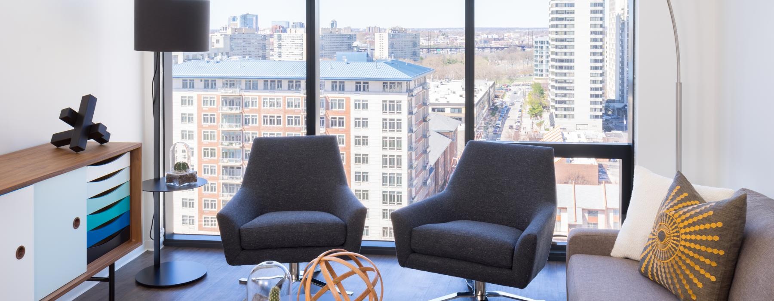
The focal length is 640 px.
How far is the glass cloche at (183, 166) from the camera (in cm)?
374.6
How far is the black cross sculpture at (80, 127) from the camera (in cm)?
328.9
